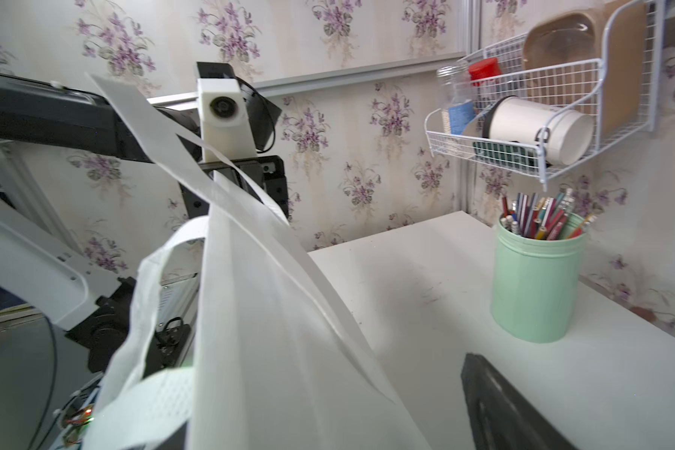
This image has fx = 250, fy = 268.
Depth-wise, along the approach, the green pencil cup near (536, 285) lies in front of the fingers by 0.20m.
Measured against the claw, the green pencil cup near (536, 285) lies right.
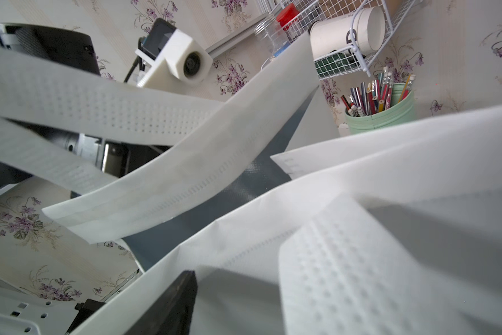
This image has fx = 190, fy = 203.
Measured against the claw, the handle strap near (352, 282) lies right.
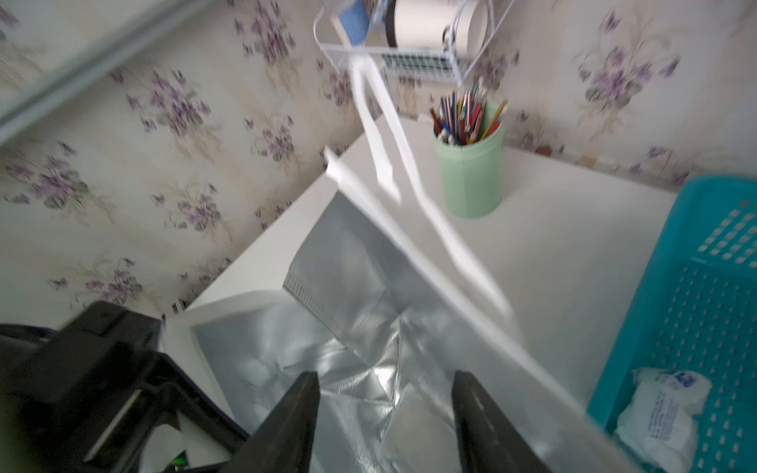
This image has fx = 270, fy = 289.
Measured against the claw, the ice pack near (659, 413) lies right.
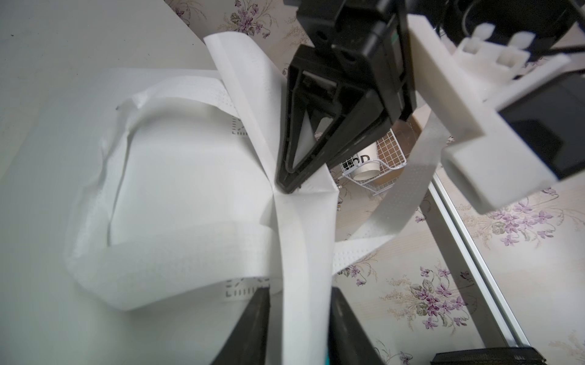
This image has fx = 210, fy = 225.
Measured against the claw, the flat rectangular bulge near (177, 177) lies left.
